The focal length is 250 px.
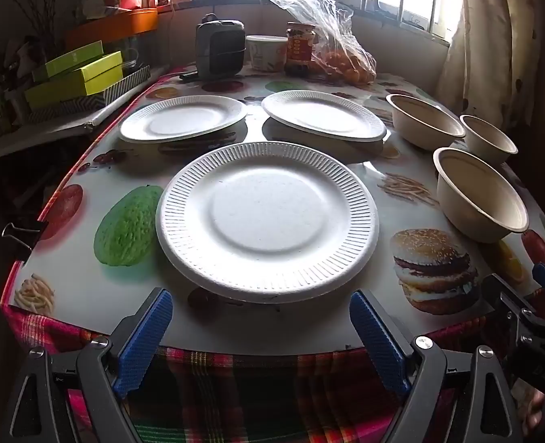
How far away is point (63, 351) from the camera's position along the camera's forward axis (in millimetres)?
107

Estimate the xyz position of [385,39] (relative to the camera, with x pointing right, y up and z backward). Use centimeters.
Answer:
(39.8, 61.9, -61.5)

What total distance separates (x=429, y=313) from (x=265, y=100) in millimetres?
319

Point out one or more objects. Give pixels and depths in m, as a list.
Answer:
- table (300, 328): 0.137 m
- ribbed white foam plate (267, 221): 0.191 m

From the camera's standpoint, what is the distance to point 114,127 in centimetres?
30.9

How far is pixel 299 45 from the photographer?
1.486ft

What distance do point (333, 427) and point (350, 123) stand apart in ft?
1.146

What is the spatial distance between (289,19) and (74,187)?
0.777m

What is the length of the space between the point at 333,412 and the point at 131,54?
840mm

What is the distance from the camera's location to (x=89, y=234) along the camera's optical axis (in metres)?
0.173

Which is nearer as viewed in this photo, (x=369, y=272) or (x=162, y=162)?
(x=369, y=272)

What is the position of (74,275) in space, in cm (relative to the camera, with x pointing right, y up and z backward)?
(-15.4, -4.2, -14.5)

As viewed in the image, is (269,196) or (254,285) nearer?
(254,285)

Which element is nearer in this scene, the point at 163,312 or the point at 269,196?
the point at 163,312

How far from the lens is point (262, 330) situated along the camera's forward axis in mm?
136

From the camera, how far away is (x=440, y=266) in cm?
16.9

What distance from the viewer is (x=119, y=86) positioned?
421mm

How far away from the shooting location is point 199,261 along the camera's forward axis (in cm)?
15.1
